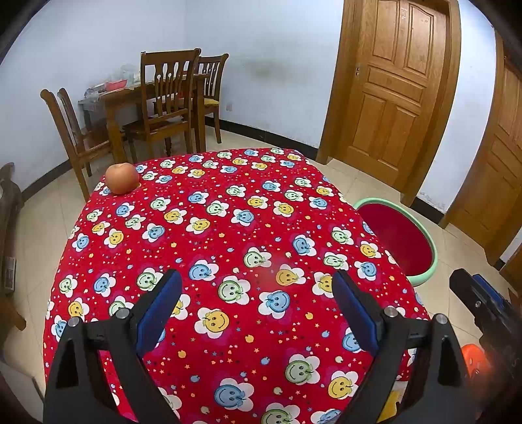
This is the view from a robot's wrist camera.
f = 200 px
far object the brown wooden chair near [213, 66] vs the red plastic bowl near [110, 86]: brown wooden chair
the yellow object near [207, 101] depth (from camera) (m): 1.521
